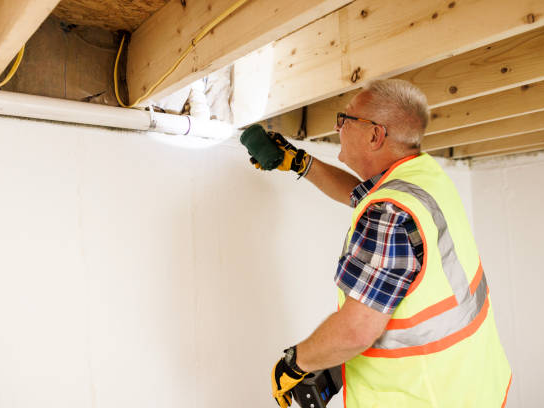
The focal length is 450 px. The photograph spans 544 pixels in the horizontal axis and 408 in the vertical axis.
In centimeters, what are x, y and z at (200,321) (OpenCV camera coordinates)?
(-33, 54, 204)

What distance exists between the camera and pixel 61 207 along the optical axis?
172cm

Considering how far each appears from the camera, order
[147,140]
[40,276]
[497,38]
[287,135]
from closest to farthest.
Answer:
[497,38] → [40,276] → [147,140] → [287,135]

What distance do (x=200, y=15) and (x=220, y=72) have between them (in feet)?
2.48

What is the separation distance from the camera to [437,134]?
9.55ft

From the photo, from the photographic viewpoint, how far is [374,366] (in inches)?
51.4

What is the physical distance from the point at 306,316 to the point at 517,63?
5.17 feet

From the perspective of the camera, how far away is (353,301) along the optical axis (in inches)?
47.6

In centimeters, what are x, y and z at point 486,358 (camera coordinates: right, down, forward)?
(63, 45, 131)

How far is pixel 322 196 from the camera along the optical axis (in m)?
2.60

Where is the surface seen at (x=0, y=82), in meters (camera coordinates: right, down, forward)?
(-1.00, -0.45, 1.66)

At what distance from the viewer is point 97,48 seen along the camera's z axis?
1.89 meters

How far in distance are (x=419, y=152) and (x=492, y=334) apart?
0.63 m

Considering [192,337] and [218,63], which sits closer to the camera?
[218,63]

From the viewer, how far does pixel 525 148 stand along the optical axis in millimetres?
3256

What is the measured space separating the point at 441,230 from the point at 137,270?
123 centimetres

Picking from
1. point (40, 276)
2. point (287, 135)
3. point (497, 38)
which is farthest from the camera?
point (287, 135)

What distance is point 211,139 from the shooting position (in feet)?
7.04

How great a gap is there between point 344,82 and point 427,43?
0.34 m

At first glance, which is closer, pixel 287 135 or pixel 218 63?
pixel 218 63

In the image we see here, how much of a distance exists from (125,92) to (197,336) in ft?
3.69

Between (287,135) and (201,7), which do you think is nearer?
(201,7)

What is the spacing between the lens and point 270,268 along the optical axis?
7.59ft
